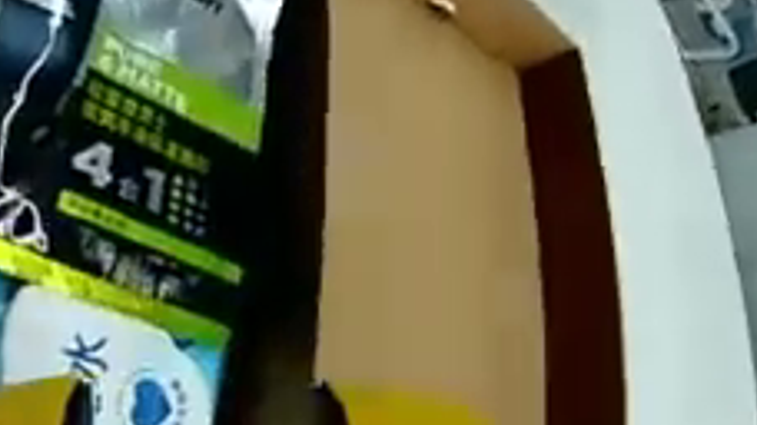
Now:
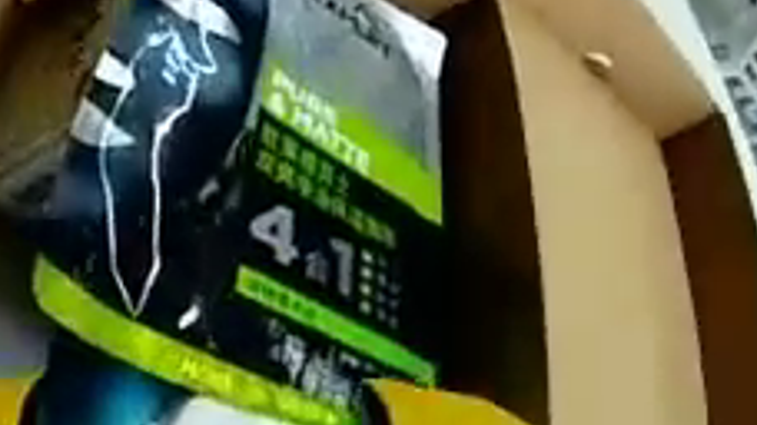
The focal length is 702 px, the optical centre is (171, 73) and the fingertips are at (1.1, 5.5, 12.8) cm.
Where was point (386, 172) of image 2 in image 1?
[204, 111]
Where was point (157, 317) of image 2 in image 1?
out of view
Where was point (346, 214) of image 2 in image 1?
[162, 147]
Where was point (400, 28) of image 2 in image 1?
out of view
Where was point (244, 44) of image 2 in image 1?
[76, 18]
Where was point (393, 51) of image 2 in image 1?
[226, 8]
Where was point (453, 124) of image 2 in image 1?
[284, 66]
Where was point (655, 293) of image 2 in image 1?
[482, 214]
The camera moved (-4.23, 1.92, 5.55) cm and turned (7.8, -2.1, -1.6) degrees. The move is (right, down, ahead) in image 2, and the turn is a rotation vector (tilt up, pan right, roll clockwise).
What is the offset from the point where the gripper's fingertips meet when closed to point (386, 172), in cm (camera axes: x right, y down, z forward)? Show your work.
Match in image 1: (204, 111)
Lens distortion: small
Without the rotation = (204, 111) rotated by (-7.8, 2.1, 1.6) degrees = (228, 210)
Disparity in x = 228 - 386 = -158 px
Pixels from centre = 228 - 171 = 57 px
Depth = (focal length * move right - pixels from centre * move ahead) / disparity = (702 * (-4.23) - 57 * 5.55) / (-158) = (-2969.46 - 316.35) / (-158) = -3285.81 / (-158) = 20.8 cm
Right of the camera ≈ 6.6 cm
Down from the camera ≈ 3.0 cm
Offset = (right, down, depth) - fingertips = (6.6, 3.0, 20.8) - (1.1, 5.5, 12.8) = (5.5, -2.5, 8.0) cm
Would the fingertips close on that exact spot? no
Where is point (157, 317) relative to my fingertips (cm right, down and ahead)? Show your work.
Match in image 1: out of view, so can't triangulate
Estimated depth ≈ 13.6 cm
Right of the camera ≈ -0.3 cm
Down from the camera ≈ 4.9 cm
Offset = (right, down, depth) - fingertips = (-0.3, 4.9, 13.6) - (1.1, 5.5, 12.8) = (-1.4, -0.6, 0.8) cm
Would the fingertips close on that exact spot? maybe
